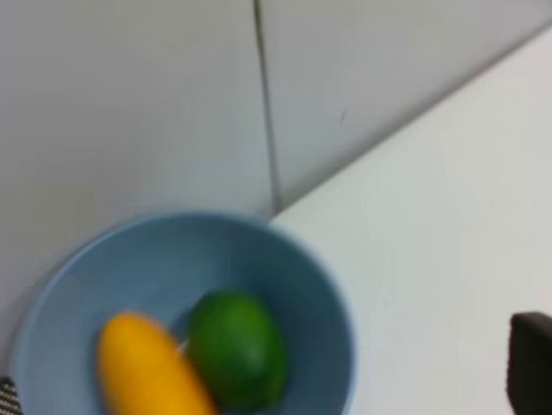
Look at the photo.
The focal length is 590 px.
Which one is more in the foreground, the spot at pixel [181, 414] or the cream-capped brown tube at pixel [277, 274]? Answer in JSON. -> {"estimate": null}
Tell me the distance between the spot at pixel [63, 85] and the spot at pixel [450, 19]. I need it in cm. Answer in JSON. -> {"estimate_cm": 38}
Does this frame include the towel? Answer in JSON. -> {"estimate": false}
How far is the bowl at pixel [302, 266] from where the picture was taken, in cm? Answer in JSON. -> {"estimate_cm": 41}
